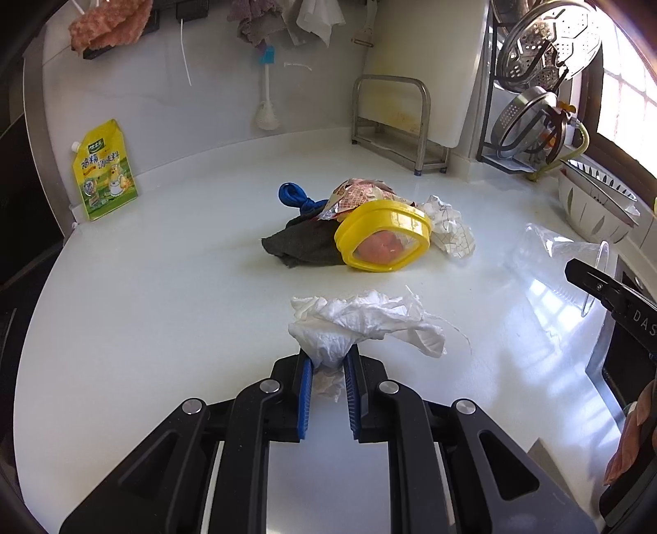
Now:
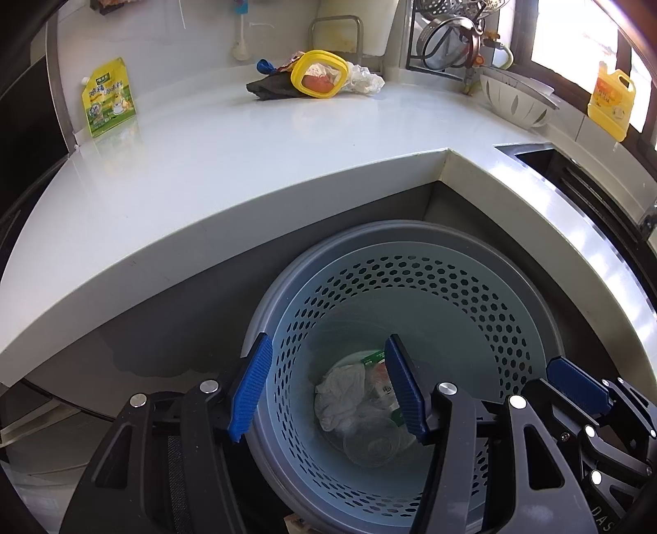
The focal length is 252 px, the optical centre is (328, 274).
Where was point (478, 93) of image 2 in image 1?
[545, 179]
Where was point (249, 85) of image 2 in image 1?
[266, 245]
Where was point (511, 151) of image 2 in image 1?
[599, 361]
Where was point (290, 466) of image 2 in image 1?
out of view
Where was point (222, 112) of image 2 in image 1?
[228, 294]
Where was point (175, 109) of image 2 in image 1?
[175, 225]
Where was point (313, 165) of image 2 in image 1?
out of view
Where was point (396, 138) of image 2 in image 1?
hidden
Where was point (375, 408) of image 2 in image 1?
out of view
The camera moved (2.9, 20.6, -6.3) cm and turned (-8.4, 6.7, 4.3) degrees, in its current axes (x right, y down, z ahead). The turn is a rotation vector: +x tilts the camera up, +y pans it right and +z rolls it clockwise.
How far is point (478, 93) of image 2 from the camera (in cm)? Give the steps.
Same point in image 1: (545, 179)
Lens distortion: too large to triangulate
Depth by eye ≈ 52.4 cm
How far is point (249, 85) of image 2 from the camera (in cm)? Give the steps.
Same point in image 1: (266, 245)
Lens distortion: too large to triangulate
Depth by eye ≈ 25.7 cm
